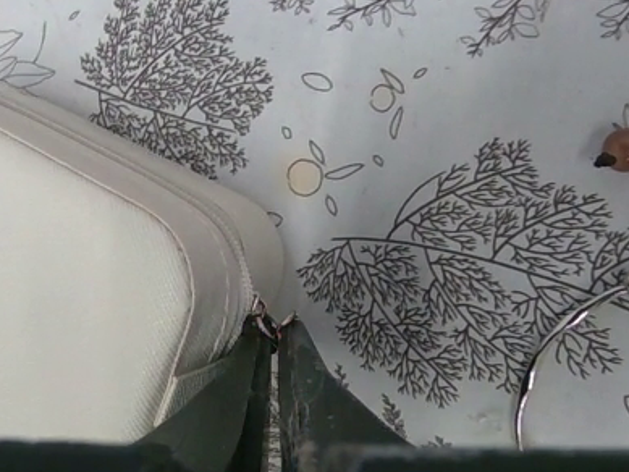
point (26, 193) or point (144, 16) farther away = point (144, 16)
depth at point (434, 369) (mm) = 143
point (574, 404) depth estimate (mm) = 133
point (327, 223) camera range (mm) = 151
